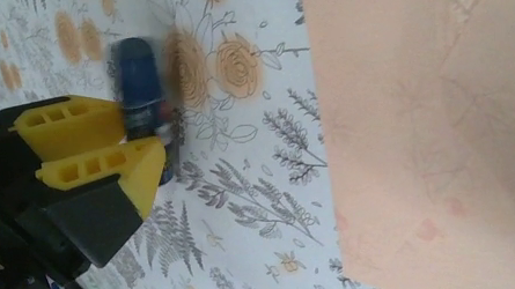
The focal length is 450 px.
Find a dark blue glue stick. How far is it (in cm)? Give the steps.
Location: (147, 115)
Opposite edges: (123, 114), (169, 108)
Span in pixels = √((169 − 123)² + (114 − 108)²) = 46 px
Actual span ≈ 2.4 cm
Distance from the camera = focal length × actual span / span in pixels = 450 × 2.4 / 46 = 23.5 cm
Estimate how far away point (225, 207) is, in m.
0.249
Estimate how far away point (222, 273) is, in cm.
27.7
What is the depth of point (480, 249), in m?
0.138
